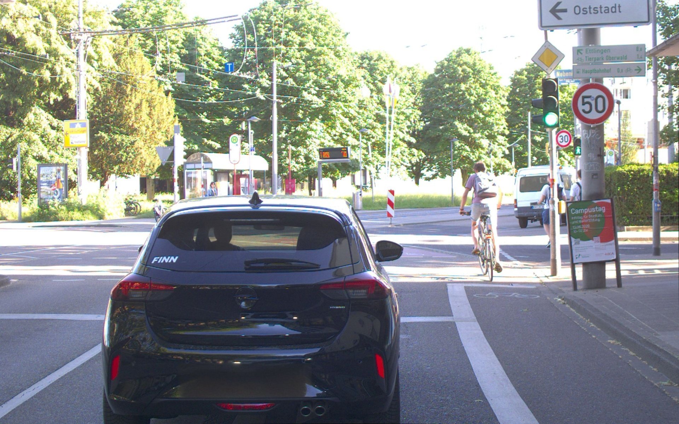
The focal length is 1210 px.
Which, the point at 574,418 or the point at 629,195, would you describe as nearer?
the point at 574,418

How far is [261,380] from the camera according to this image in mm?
6400

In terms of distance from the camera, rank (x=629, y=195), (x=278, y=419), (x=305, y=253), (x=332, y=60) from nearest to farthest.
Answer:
1. (x=278, y=419)
2. (x=305, y=253)
3. (x=629, y=195)
4. (x=332, y=60)

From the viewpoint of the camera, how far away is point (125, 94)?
6492cm

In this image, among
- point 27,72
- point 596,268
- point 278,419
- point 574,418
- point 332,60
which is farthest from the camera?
point 332,60

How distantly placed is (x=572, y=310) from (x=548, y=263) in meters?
8.75

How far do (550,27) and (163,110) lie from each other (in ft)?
156

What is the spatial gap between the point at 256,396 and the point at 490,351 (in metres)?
5.17

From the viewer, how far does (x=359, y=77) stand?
75126 millimetres

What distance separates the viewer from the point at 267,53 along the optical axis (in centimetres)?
7347

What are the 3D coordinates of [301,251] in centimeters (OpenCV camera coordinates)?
(-20, 23, 660)

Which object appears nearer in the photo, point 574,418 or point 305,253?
point 305,253

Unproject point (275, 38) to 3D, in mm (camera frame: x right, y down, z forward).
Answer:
(-3744, -10160, 73300)

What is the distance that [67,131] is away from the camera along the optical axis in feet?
196

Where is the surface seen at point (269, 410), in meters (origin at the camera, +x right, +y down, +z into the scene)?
(-0.36, 1.06, 6.38)

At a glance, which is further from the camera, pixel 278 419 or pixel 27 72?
pixel 27 72

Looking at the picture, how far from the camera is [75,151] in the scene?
60.9 metres

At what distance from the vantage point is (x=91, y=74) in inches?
2307

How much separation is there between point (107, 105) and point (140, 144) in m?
3.25

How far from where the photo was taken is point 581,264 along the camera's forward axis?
23341 millimetres

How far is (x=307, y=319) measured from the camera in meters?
6.39

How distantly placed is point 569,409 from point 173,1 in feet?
228

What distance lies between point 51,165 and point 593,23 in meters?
42.3
